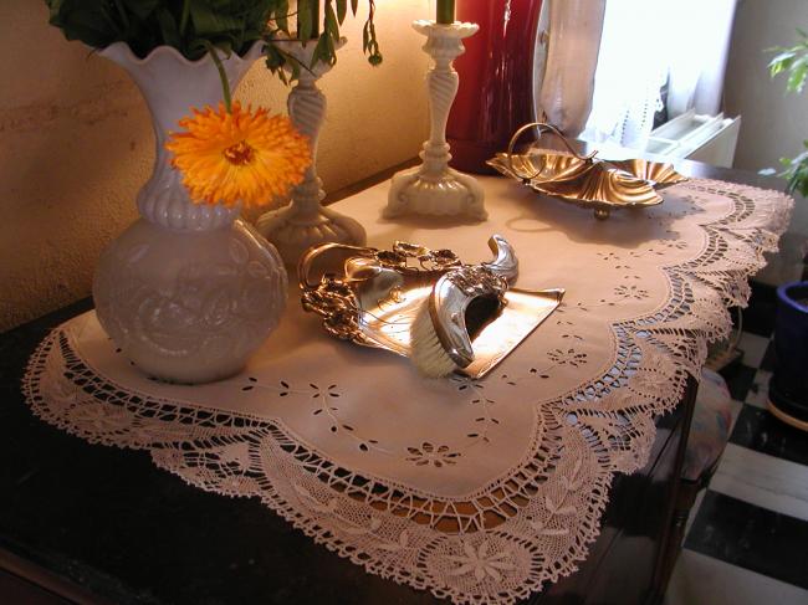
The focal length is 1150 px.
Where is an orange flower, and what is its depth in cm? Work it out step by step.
Position in the image: (239, 155)
Edges: (165, 147), (311, 160)
Span in the image = sqrt((311 - 165)^2 + (160 - 147)^2) = 147 px
Actual span ≈ 9.4 cm
Depth = focal length * actual span / span in the image = 1150 * 9.4 / 147 = 73.5 cm
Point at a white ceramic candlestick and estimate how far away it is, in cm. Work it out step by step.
Position in the image: (308, 193)
Edges: (296, 262), (306, 44)
Span in the image = sqrt((306 - 296)^2 + (262 - 44)^2) = 218 px
Actual span ≈ 19.0 cm
Depth = focal length * actual span / span in the image = 1150 * 19.0 / 218 = 100.2 cm
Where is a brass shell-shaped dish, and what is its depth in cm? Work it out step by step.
Position in the image: (587, 175)
Edges: (490, 160), (681, 180)
Span in the image = sqrt((681 - 490)^2 + (180 - 160)^2) = 192 px
Actual span ≈ 19.5 cm
Depth = focal length * actual span / span in the image = 1150 * 19.5 / 192 = 116.8 cm
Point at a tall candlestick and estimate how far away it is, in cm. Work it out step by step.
Position in the image: (435, 153)
Edges: (433, 215), (445, 24)
Span in the image = sqrt((445 - 433)^2 + (215 - 24)^2) = 191 px
Actual span ≈ 18.5 cm
Depth = focal length * actual span / span in the image = 1150 * 18.5 / 191 = 111.4 cm
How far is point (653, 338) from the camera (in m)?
0.909
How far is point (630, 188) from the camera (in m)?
1.149
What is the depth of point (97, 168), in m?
0.973
